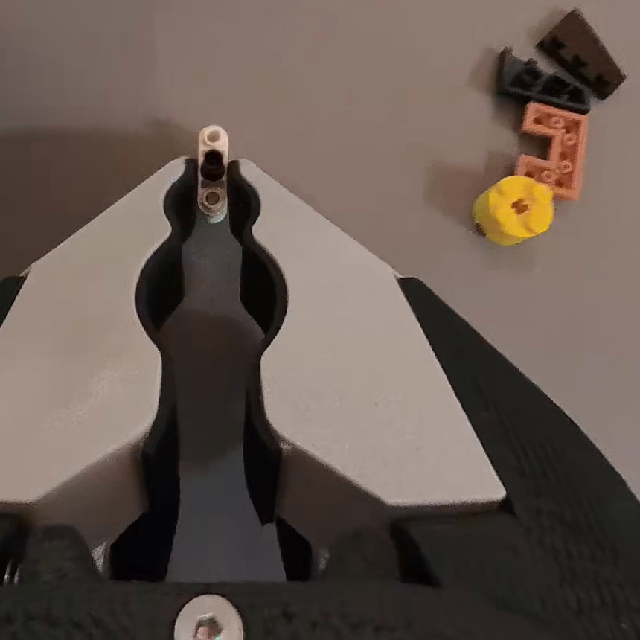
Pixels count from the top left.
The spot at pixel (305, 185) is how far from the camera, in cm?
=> 15.9 cm
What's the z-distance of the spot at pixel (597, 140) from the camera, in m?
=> 0.176 m
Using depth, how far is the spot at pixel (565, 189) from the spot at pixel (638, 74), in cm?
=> 4.6 cm
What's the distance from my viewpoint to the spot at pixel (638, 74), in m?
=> 0.180 m
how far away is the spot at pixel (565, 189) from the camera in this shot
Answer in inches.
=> 6.6 in
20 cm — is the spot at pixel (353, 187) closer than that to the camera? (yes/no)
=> yes
